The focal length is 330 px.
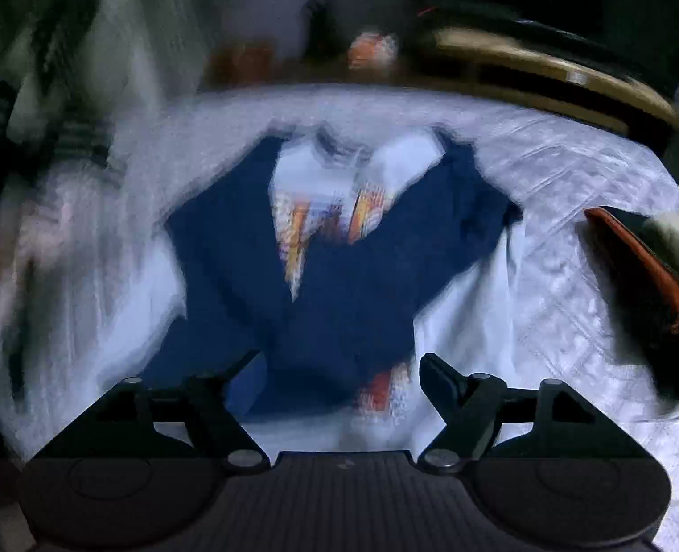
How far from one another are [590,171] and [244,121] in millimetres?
533

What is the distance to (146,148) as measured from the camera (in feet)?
1.65

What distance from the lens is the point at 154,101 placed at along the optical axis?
1.06 metres

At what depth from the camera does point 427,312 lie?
0.27 m

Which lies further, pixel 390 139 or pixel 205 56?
pixel 205 56

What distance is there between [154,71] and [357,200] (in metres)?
1.22

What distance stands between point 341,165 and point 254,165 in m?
0.10

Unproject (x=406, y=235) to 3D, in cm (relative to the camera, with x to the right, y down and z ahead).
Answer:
(6.2, -3.8, 30.6)

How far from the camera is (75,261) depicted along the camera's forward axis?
35.9 centimetres

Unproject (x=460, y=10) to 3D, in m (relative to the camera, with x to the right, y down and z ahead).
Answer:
(0.364, -0.808, 0.734)

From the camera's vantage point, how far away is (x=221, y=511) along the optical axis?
41 millimetres

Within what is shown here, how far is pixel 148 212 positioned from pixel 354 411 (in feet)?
1.18

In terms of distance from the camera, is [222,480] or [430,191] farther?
[430,191]

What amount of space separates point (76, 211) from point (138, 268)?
0.25 meters

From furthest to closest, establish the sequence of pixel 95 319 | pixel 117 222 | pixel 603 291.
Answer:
1. pixel 117 222
2. pixel 95 319
3. pixel 603 291

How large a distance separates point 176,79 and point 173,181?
3.055 ft

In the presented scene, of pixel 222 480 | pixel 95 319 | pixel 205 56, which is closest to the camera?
pixel 222 480

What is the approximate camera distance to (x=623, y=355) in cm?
21.5

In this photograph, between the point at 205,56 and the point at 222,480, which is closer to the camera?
the point at 222,480

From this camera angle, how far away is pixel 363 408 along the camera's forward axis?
22.6 cm

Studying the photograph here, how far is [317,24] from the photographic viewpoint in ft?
3.00

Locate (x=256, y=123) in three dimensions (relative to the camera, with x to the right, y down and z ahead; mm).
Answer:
(-130, -239, 479)

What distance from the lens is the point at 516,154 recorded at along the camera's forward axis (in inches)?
15.01
